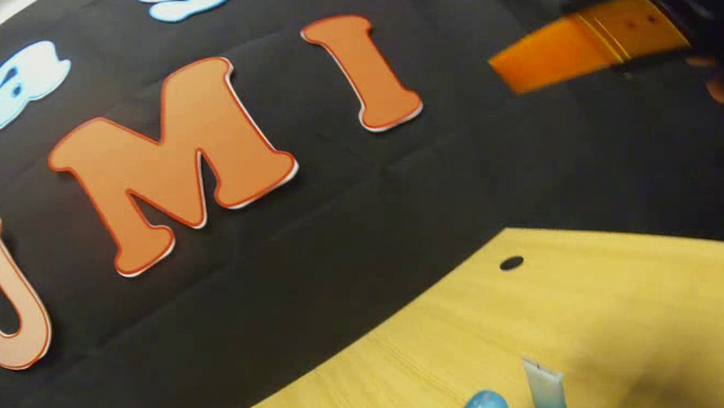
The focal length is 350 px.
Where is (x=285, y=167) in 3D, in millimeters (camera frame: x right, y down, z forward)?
(-141, -83, 645)

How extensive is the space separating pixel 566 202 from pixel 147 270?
111.1cm

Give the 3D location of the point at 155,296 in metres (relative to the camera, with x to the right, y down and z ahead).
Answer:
(-0.386, 0.182, 0.548)

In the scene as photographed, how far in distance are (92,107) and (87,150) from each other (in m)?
0.105

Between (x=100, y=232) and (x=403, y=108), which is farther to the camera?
(x=403, y=108)

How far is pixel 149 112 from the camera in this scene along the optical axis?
56.0 cm

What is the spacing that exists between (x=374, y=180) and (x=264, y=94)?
0.975ft

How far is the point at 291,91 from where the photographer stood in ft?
2.182

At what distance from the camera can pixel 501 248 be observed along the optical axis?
2.908ft

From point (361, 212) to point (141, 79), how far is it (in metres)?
0.543

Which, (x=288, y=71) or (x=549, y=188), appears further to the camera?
(x=549, y=188)

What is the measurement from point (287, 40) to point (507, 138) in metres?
0.588

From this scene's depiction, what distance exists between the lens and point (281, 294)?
63.8 centimetres

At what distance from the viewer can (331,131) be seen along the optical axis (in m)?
0.693

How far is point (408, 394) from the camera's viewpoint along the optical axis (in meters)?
0.538

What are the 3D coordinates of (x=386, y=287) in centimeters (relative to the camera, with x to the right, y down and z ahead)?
(5.4, 19.9, 71.7)

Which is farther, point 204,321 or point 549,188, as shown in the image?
point 549,188

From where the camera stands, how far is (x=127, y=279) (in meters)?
0.530

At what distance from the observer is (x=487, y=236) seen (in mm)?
817

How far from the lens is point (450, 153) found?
787 mm

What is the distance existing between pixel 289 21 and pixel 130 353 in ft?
2.832
